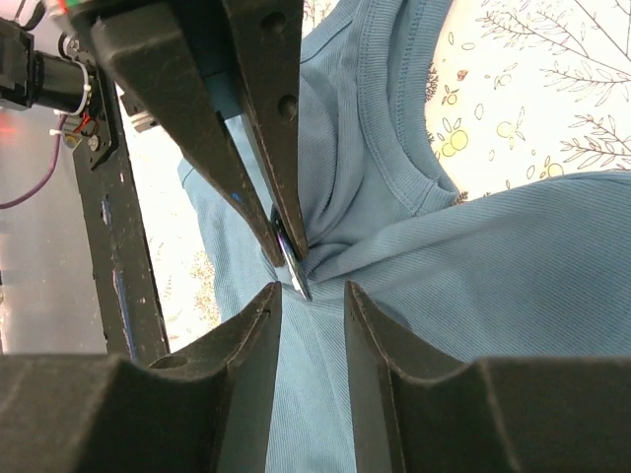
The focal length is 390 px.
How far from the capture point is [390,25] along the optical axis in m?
0.233

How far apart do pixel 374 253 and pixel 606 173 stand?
0.116 m

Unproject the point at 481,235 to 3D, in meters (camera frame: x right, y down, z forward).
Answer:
(0.087, -0.003, 0.202)

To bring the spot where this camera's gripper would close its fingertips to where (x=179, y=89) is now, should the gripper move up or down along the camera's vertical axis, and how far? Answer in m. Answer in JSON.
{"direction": "up", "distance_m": 0.065}

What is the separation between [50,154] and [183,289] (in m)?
0.396

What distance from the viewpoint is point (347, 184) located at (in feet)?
0.778

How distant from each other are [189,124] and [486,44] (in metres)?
0.173

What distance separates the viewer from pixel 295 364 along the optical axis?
0.933ft

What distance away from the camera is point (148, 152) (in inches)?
16.35

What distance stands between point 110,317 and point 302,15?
1.493 feet

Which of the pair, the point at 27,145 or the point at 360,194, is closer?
the point at 360,194

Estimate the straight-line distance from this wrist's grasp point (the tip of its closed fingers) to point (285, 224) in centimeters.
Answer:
3.8

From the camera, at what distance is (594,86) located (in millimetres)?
182

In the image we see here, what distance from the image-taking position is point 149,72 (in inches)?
4.19

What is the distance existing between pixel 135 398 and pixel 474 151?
21.5cm

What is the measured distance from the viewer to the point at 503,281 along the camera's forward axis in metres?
0.204

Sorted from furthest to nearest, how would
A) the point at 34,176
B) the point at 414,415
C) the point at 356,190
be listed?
the point at 34,176 → the point at 356,190 → the point at 414,415

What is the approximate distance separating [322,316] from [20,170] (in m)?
0.690

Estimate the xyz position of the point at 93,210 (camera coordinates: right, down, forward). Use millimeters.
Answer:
(-286, -39, 494)

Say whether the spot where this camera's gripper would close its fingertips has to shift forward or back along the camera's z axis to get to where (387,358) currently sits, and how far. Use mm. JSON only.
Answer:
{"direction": "back", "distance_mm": 72}

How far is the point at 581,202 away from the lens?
0.601 feet

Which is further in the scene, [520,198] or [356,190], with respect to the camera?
[356,190]

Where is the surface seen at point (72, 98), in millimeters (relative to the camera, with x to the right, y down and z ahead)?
(-296, -174, 466)

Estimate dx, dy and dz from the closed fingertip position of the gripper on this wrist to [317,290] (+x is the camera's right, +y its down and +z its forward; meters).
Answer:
(0.003, 0.013, 0.102)

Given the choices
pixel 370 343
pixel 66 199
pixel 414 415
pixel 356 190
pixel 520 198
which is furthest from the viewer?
pixel 66 199

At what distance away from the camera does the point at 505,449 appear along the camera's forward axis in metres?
0.030

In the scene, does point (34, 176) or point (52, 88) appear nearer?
point (52, 88)
